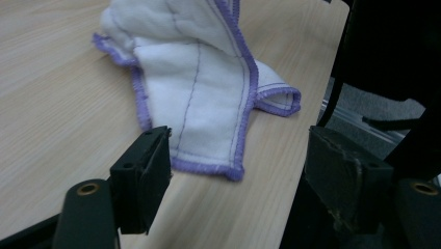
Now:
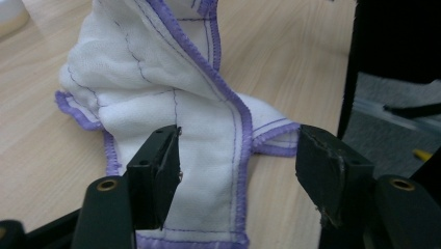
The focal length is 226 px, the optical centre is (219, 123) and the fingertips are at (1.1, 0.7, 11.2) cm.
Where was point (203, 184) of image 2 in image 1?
[213, 121]
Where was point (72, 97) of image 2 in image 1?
[107, 39]
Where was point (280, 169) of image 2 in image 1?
[273, 125]
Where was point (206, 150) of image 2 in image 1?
[219, 95]
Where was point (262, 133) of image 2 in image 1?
[265, 90]
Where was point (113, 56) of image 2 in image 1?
[152, 6]
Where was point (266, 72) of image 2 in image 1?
[269, 48]
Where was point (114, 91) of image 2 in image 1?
[147, 37]
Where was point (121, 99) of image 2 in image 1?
[153, 43]
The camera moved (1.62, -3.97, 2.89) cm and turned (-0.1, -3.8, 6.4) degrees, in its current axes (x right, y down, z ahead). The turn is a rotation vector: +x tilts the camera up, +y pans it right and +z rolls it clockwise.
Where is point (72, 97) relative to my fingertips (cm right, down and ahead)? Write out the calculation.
Match in image 1: (107, 39)
Lens distortion: small
With the camera's turn undone = (107, 39) rotated by (0.1, 3.8, -6.4) degrees = (117, 53)
Disparity in x = 117 − 72 = 45 px
Pixels from centre = 117 − 219 = -102 px
Depth = (focal length × move right − pixels from centre × move ahead) ÷ disparity = (226 × 1.62 − (-102) × 2.89) ÷ 45 = (366.12 − (-294.78)) ÷ 45 = 660.9 ÷ 45 = 14.7 cm
Right of the camera ≈ -9.7 cm
Down from the camera ≈ -1.8 cm
Offset = (right, down, depth) − fingertips = (-9.7, -1.8, 14.7) − (1.1, 0.7, 11.2) = (-10.8, -2.5, 3.5) cm
Between the fingers? no
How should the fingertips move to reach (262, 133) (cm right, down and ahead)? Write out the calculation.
Match in image 1: (265, 90)
Lens distortion: small
With the camera's turn undone = (265, 90) rotated by (0.1, 3.8, -6.4) degrees = (277, 83)
Disparity in y = 83 − 133 = -50 px
Pixels from centre = 83 − 123 = -40 px
Depth = (focal length × move down − pixels from centre × move ahead) ÷ disparity = (226 × (-3.97) − (-40) × 2.89) ÷ (-50) = (-897.22 − (-115.6)) ÷ (-50) = -781.62 ÷ (-50) = 15.6 cm
Right of the camera = (x − centre x) × depth ÷ focal length = (262 − 219) × 15.6 ÷ 226 = 3.0 cm
Down from the camera = (y − centre y) × depth ÷ focal length = (133 − 123) × 15.6 ÷ 226 = 0.7 cm
Offset = (right, down, depth) − fingertips = (3.0, 0.7, 15.6) − (1.1, 0.7, 11.2) = (1.9, 0.0, 4.4) cm
Between the fingers? no
